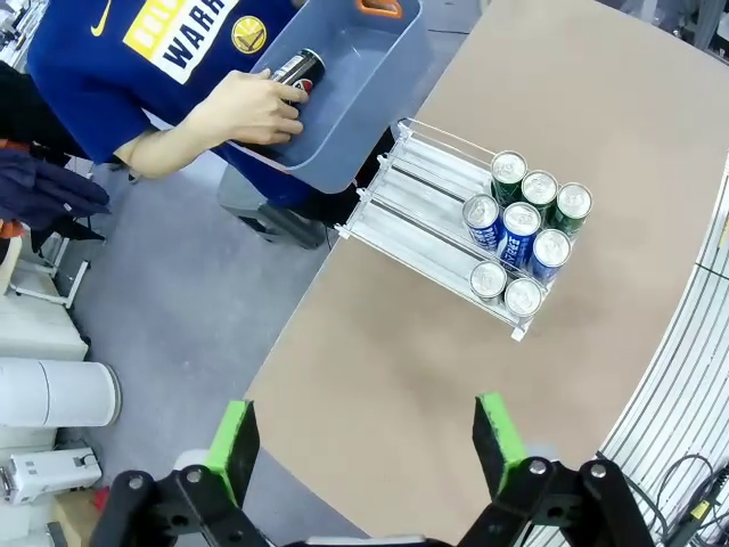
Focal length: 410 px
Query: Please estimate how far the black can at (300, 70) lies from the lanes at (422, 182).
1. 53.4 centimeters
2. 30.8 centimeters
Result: 2.
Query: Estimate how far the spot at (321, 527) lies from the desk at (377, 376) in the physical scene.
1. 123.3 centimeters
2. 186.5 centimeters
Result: 1.
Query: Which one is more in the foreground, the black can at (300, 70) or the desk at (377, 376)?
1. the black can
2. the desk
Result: 1.
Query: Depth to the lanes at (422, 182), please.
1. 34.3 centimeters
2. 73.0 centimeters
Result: 2.
